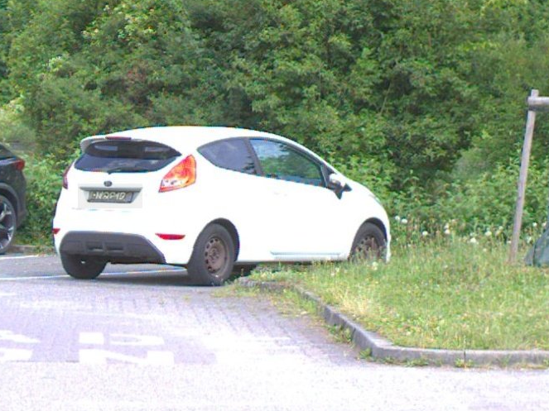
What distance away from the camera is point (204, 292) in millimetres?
24663

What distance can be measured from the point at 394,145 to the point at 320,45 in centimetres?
164

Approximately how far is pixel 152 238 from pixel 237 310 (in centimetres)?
352

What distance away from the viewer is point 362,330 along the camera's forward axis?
62.8 ft

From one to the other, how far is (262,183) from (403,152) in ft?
30.8

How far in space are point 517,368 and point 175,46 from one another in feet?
68.6

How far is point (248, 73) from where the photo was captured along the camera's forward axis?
36.1m

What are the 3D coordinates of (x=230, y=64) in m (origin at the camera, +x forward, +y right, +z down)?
(36.34, -0.57, -1.80)

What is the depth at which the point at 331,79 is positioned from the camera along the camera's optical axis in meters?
35.6

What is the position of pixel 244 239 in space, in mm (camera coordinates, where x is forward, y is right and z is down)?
(25811, -270, 305)

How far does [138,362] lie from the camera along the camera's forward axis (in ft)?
54.7

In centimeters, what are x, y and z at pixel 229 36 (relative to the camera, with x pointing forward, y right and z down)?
(3686, -58, -218)

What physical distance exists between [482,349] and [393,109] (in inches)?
747

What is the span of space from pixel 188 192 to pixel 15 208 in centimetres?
565

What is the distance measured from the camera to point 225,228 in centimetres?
2557

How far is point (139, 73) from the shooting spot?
121 ft

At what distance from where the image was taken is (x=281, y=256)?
26.4 meters

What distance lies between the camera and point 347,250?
27.1 metres
